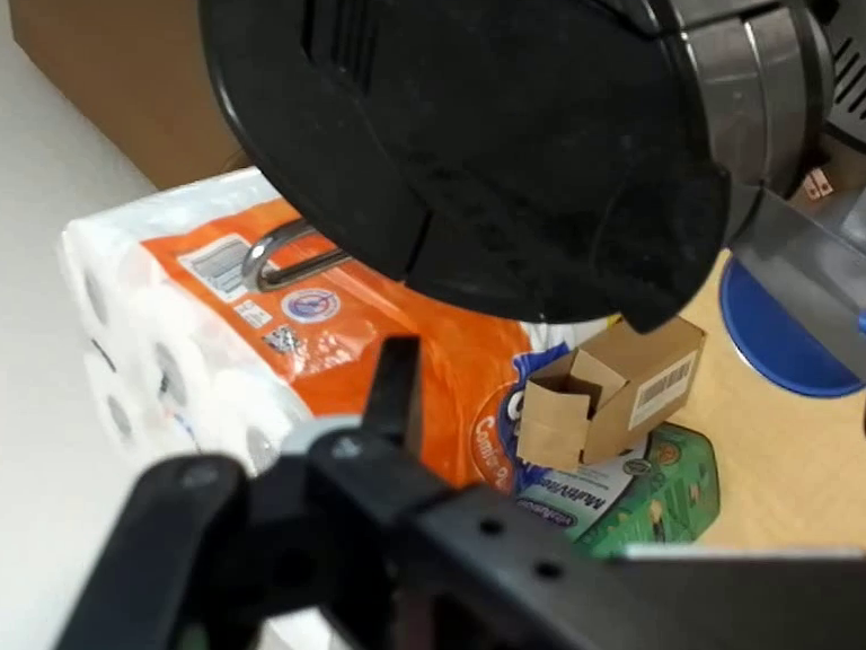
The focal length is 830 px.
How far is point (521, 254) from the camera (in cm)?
22.1
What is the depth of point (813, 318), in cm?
20.3
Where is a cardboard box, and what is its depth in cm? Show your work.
Position in the image: (608, 392)
Edges: (517, 449), (704, 337)
Span in the image = sqrt((704 - 517)^2 + (449 - 337)^2) = 218 px
Actual span: about 15.0 cm
Depth = focal length * actual span / span in the image = 830 * 15.0 / 218 = 57.1 cm
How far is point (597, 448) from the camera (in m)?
0.550
